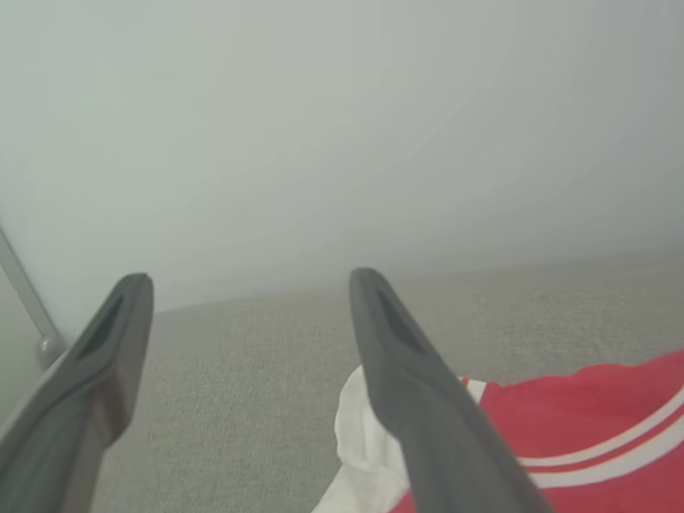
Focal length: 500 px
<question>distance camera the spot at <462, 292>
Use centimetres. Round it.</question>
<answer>It's 44 centimetres away.</answer>
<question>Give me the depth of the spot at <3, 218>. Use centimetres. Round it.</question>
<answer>63 centimetres.</answer>
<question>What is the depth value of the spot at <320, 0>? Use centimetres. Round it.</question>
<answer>Around 50 centimetres.</answer>
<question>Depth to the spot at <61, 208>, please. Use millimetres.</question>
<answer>Around 624 millimetres.</answer>
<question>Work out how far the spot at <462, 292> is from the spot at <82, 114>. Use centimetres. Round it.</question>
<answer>approx 47 centimetres</answer>
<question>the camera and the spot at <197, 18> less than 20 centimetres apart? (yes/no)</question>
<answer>No</answer>
